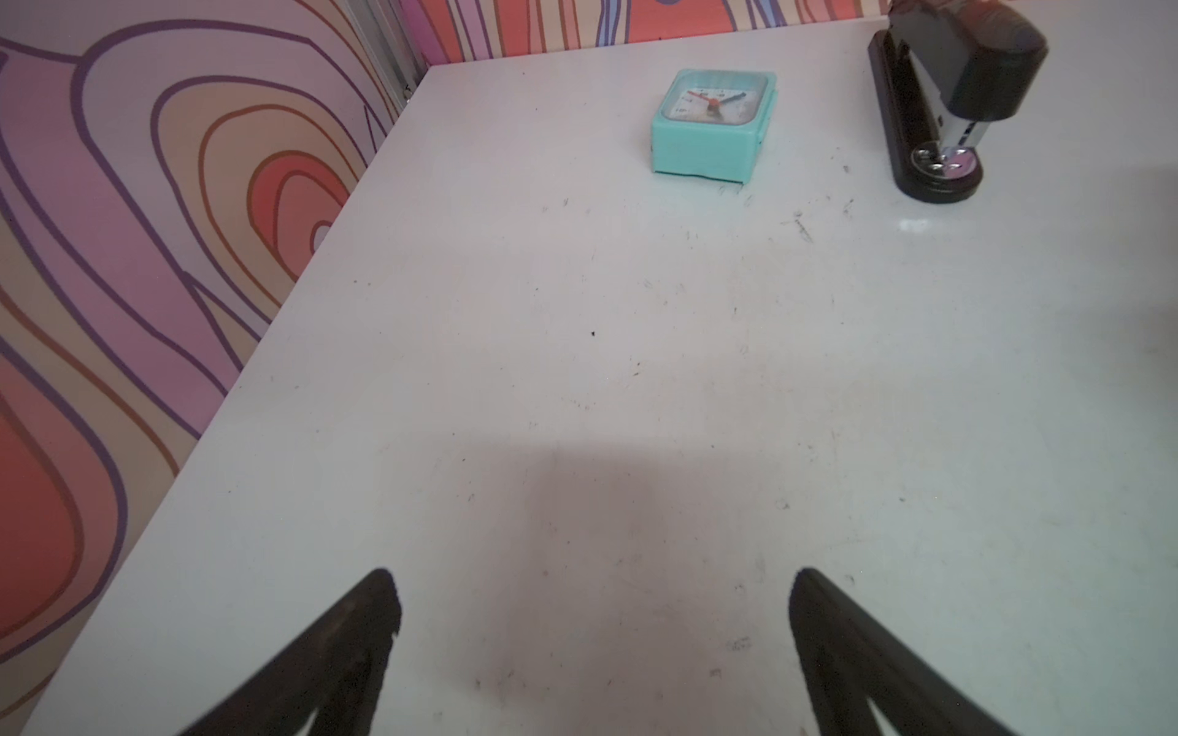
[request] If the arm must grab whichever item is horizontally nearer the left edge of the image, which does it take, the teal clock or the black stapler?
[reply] The teal clock
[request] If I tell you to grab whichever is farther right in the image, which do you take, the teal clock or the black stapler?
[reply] The black stapler
